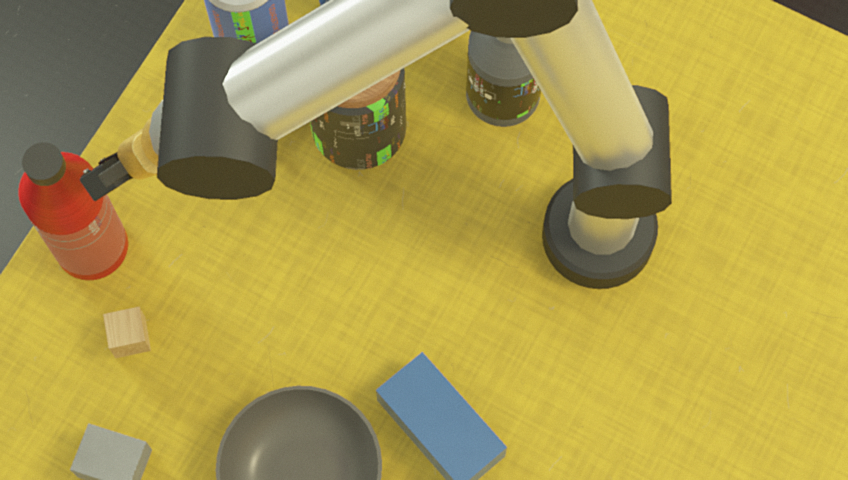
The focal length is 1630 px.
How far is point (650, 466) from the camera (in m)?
1.316
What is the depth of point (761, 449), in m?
1.321
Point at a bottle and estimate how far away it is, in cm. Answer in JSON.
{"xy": [499, 82], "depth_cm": 133.5}
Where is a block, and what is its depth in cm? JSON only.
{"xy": [127, 332], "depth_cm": 132.5}
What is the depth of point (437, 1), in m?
0.922
